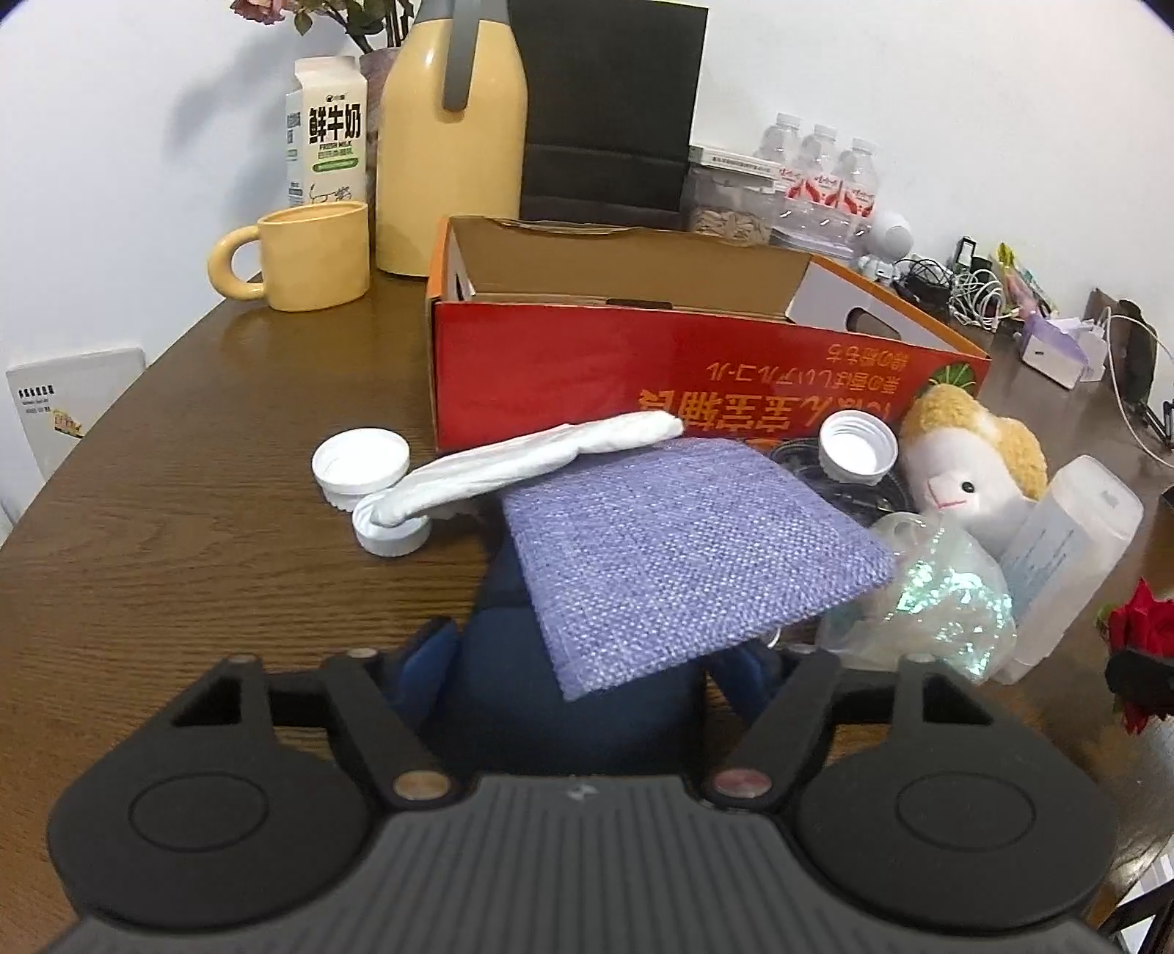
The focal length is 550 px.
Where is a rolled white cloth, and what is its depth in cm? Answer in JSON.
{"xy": [543, 456], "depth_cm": 17.8}
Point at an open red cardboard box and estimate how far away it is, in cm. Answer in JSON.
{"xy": [661, 368], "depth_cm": 23.1}
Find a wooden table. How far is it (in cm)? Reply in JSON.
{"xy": [207, 585], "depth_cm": 16.7}
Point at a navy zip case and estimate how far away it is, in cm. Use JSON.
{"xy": [506, 662], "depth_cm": 12.8}
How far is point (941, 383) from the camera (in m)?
0.27
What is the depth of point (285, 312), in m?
0.38
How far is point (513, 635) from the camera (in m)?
0.14
